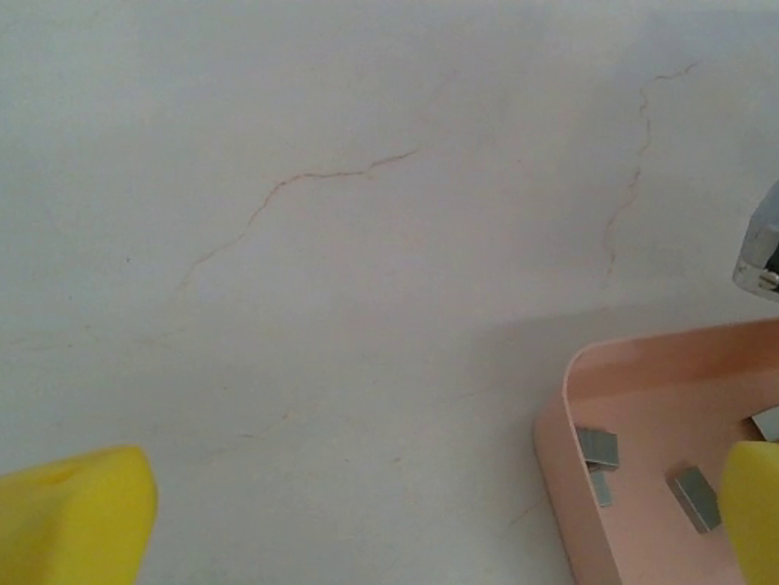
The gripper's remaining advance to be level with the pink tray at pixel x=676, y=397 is 12.6 centimeters.
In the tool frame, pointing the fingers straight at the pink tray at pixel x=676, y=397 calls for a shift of 10.1 centimeters right and 8.7 centimeters down.
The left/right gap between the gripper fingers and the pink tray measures 10.1 centimeters right.
